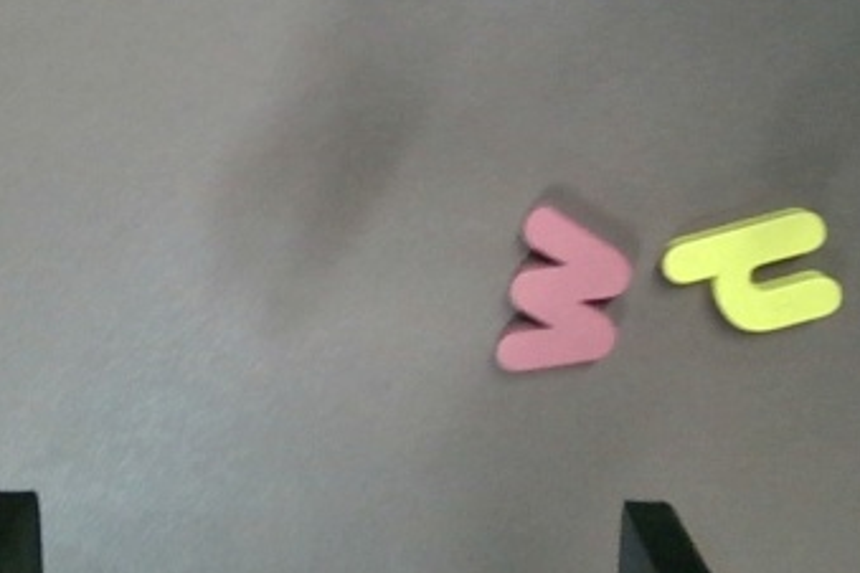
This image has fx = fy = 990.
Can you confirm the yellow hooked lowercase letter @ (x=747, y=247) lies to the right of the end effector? yes
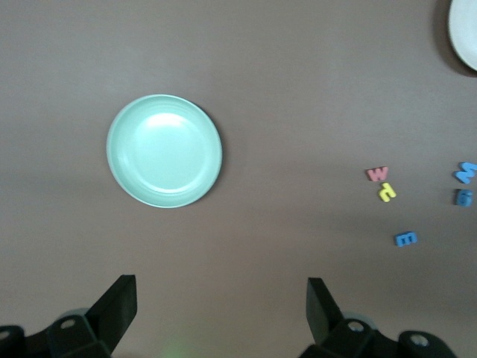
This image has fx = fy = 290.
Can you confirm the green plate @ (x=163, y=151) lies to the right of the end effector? no
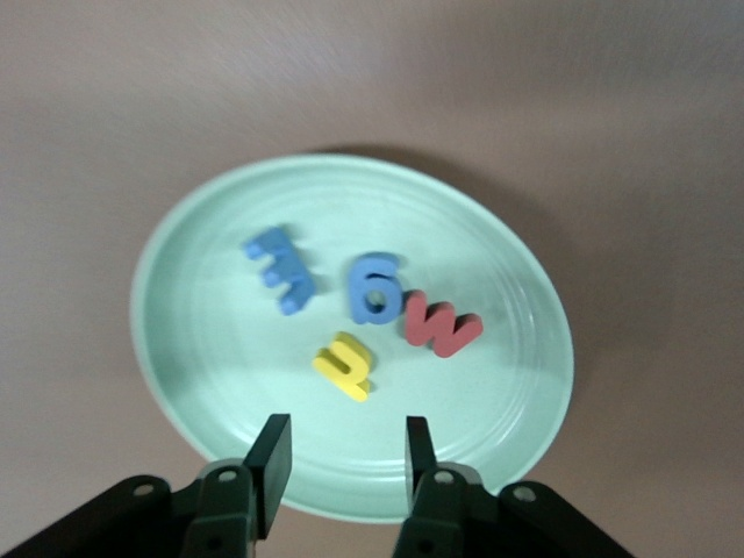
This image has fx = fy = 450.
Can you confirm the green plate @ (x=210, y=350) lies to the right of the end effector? no
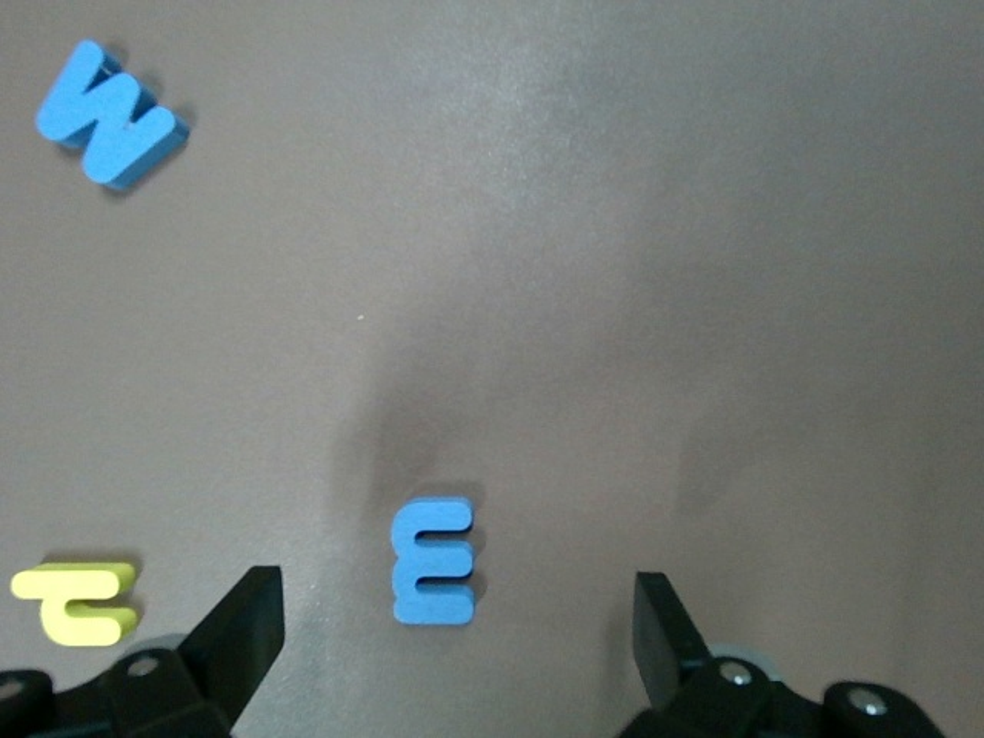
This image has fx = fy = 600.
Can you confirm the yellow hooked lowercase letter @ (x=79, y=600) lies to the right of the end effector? no
